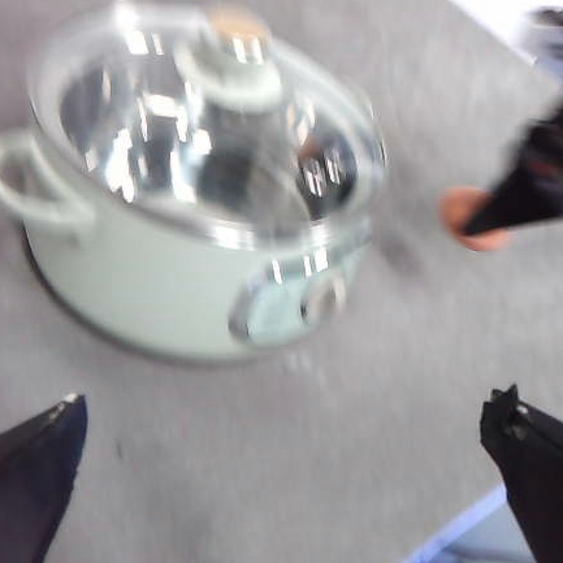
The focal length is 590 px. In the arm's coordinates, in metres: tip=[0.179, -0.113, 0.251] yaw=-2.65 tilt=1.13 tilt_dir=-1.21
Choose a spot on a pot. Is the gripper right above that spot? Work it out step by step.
Pot: pixel (189, 229)
Spot straight below the gripper: below the image
Error right in the image ≈ -0.027 m
Error up in the image ≈ 0.171 m
Image right, in the arm's axes = (cos(yaw), sin(yaw)) = (cos(-2.65), sin(-2.65)) = (-0.882, -0.472)
Image up, in the arm's axes = (-sin(yaw), cos(yaw)) = (0.472, -0.882)
Move = error right × image right + error up × image up = -0.027 × (-0.882, -0.472) + 0.171 × (0.472, -0.882) = (0.105, -0.138) m
New position = tip + move = (0.179, -0.113) + (0.105, -0.138) = (0.284, -0.251) m
Distance to move = √(0.105² + (-0.138)²) = 0.173 m
Lined up (within 0.02 m)? 0.173 ≥ 0.02, so no
